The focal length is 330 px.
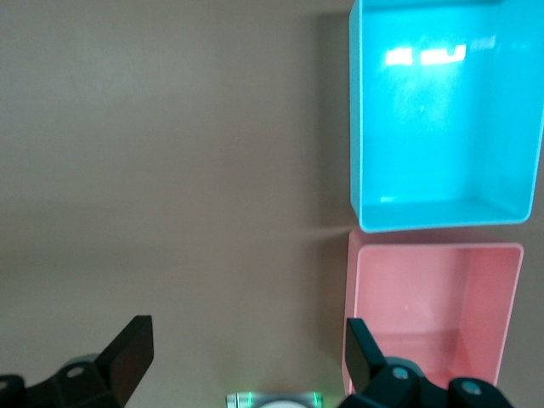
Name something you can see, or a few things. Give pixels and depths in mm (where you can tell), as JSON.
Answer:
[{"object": "blue bin", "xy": [442, 214]}, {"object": "pink bin", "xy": [434, 306], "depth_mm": 574}]

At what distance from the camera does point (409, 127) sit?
0.48 metres

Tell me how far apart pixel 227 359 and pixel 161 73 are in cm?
50.0

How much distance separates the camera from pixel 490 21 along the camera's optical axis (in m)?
0.44

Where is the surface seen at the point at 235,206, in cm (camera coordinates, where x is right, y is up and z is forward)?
(-6.0, -0.1, 51.9)

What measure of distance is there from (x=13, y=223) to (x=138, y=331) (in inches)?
21.18

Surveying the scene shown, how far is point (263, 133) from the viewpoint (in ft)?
1.56

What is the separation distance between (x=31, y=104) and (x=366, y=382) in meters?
0.56

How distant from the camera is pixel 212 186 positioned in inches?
19.99

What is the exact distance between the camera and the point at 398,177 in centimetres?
51.2

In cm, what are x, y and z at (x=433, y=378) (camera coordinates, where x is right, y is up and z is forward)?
(29.9, -32.4, 60.9)

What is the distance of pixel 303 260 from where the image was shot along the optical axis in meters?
0.56

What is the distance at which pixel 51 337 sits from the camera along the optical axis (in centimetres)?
59.2

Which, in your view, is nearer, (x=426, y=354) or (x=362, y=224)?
(x=362, y=224)

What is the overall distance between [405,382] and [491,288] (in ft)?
1.69

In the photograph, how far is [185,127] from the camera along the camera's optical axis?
474 mm
